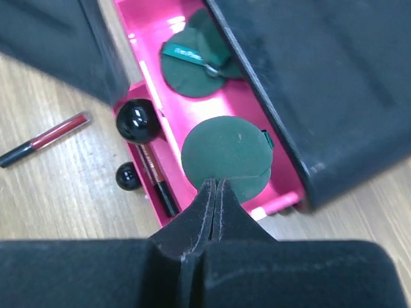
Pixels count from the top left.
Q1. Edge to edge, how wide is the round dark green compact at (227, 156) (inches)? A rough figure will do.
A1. roughly 1 inch

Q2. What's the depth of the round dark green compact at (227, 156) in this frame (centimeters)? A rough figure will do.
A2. roughly 14 centimeters

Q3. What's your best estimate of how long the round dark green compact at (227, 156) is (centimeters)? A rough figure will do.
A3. roughly 4 centimeters

